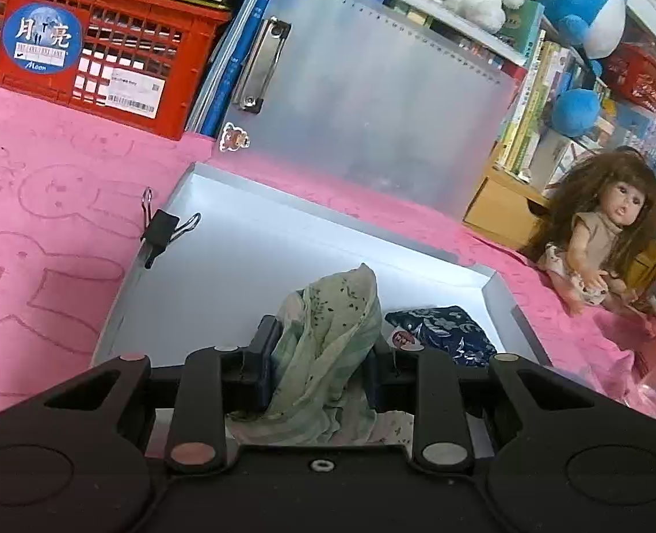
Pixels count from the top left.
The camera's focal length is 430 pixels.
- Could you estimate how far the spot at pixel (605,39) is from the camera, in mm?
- It's roughly 500 millimetres from the lens.
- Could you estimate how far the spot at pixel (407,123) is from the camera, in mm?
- It's roughly 473 millimetres from the lens.
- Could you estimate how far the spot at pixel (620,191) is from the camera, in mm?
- It's roughly 498 millimetres from the lens.
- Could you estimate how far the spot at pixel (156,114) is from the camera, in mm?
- It's roughly 405 millimetres from the lens.
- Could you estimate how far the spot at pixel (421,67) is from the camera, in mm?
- It's roughly 442 millimetres from the lens.
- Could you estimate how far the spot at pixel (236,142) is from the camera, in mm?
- It's roughly 420 millimetres from the lens.
